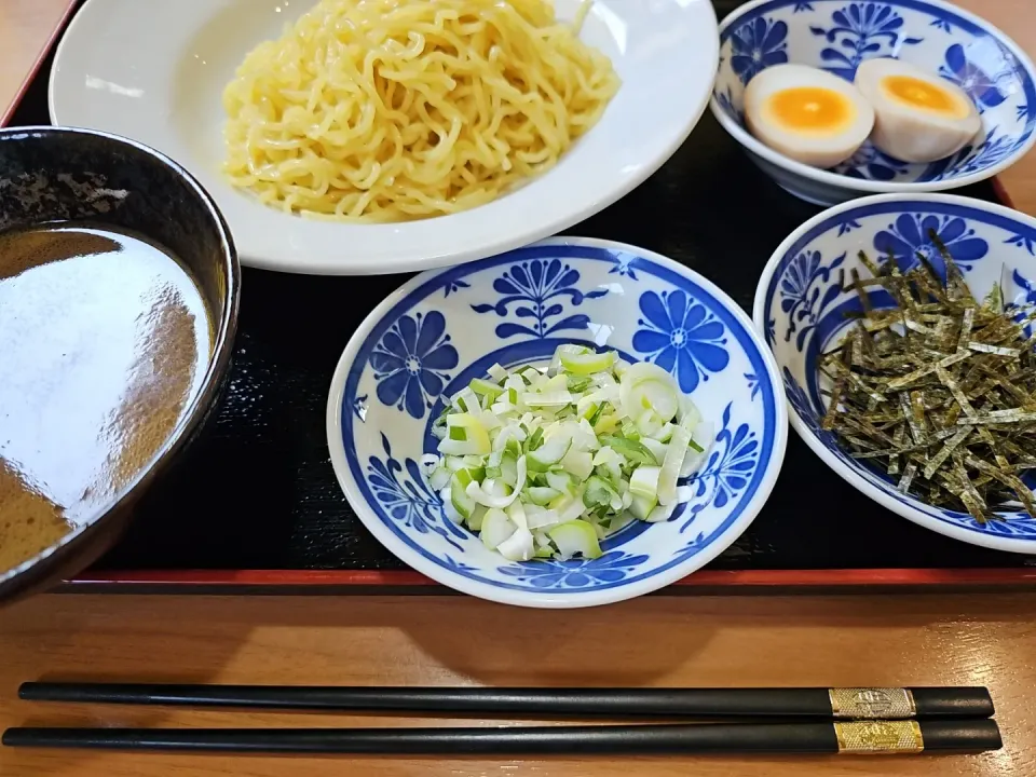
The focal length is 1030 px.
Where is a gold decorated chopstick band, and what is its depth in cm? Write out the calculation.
Position in the image: (872, 704)
Opposite edges: (831, 703), (916, 705)
Span in the image = √((916 - 831)² + (705 - 703)²) = 85 px
True span ≈ 2.0 cm
Distance from the camera = focal length · true span / span in the image = 1030 · 2.0 / 85 = 24.2 cm
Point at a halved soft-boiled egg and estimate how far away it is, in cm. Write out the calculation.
Position in the image: (807, 113)
Opposite edges: (745, 93), (869, 134)
Span in the image = √((869 - 745)² + (134 - 93)²) = 131 px
True span ≈ 4.5 cm
Distance from the camera = focal length · true span / span in the image = 1030 · 4.5 / 131 = 35.4 cm
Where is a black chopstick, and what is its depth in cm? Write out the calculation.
Position in the image: (547, 697)
Opposite edges: (18, 690), (985, 705)
Span in the image = √((985 - 18)² + (705 - 690)²) = 967 px
True span ≈ 22.9 cm
Distance from the camera = focal length · true span / span in the image = 1030 · 22.9 / 967 = 24.4 cm
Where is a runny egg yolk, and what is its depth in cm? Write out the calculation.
Position in the image: (812, 109)
Opposite edges: (767, 106), (855, 113)
Span in the image = √((855 - 767)² + (113 - 106)²) = 88 px
True span ≈ 3.0 cm
Distance from the camera = focal length · true span / span in the image = 1030 · 3.0 / 88 = 35.1 cm
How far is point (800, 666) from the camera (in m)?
0.254
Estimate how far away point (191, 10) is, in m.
0.379
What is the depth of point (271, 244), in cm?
29.9
